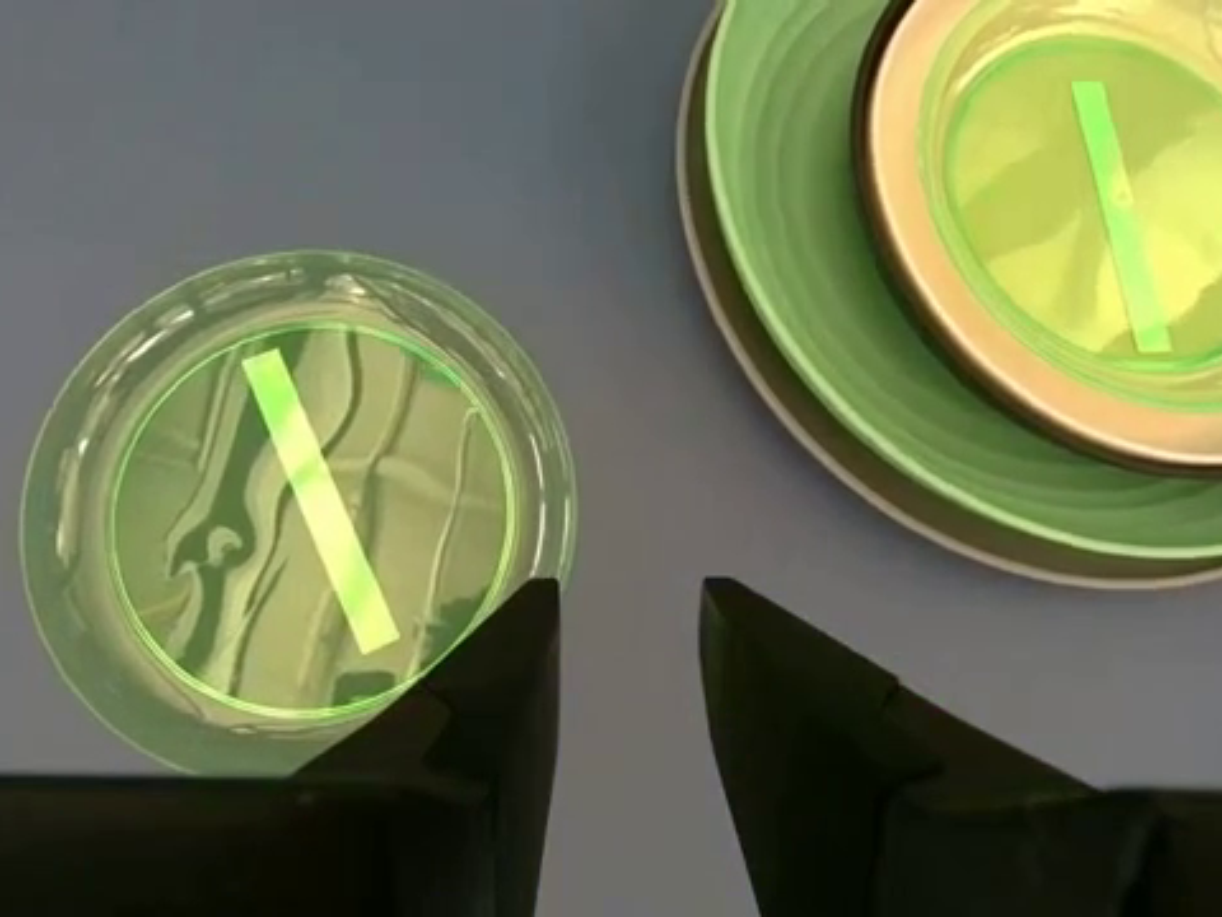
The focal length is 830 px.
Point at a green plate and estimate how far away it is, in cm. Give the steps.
Pixel: (299, 505)
Endpoints: (53, 657), (502, 335)
Size in the image = √((502 − 53)² + (657 − 335)²) = 553 px
True size ≈ 16.0 cm
Distance = focal length × true size ÷ size in the image = 830 × 16.0 ÷ 553 = 24.0 cm
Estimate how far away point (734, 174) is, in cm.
24.9
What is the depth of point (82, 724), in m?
0.23
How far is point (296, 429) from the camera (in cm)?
25.0
